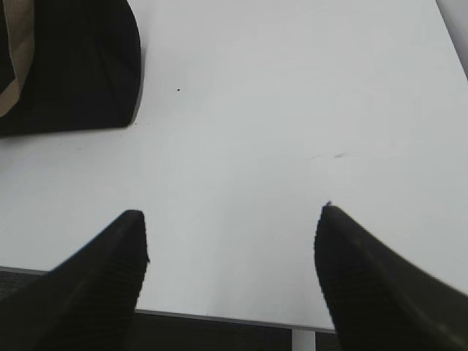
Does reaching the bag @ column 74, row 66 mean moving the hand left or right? left
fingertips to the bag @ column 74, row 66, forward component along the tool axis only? 27.6cm
